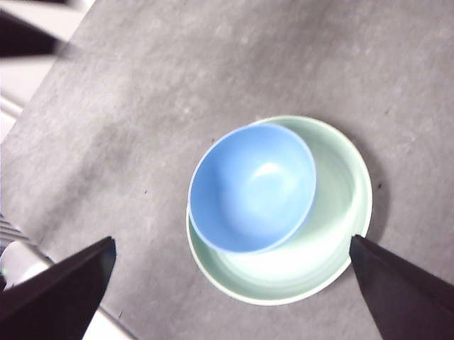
Operator: Is the wide mint-green plate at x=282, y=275 less than 30 cm from the gripper's fingertips? True or false?
Robot: True.
Operator: Please estimate the fingertips' distance from the blue bowl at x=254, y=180. Tell me briefly.
Robot: About 25.1 cm straight-line.
